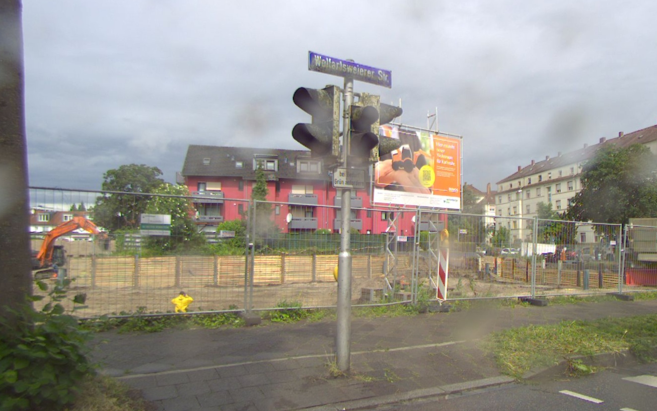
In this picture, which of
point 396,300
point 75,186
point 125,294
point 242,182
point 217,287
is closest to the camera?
point 75,186

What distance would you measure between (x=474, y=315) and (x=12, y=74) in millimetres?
7304

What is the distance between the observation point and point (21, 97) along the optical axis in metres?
4.31

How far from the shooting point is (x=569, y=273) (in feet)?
138

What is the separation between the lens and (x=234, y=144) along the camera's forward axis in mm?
66131

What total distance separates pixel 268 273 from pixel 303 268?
336cm

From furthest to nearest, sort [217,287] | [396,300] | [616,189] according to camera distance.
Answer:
[616,189] → [217,287] → [396,300]

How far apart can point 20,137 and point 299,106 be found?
2.59 m

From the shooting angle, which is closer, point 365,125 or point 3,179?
point 3,179

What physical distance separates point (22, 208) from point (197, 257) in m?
38.7

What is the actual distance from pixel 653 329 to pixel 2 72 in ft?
29.0

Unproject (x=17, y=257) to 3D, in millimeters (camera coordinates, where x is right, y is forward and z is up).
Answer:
(-2539, 4245, -419)

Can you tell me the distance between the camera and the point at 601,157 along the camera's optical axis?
1572 inches

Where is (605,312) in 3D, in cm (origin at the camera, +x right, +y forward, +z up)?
(529, 881, -196)

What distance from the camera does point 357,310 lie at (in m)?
9.05

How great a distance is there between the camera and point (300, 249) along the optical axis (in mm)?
47157

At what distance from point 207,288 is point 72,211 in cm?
2113

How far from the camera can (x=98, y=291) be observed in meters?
33.4

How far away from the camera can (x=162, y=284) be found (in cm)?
4019

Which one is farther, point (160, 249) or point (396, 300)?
point (160, 249)

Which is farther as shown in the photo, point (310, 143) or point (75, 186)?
point (75, 186)

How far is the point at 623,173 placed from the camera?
38860 mm

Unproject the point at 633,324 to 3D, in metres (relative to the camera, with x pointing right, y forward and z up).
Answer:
(5.14, 7.73, -1.92)
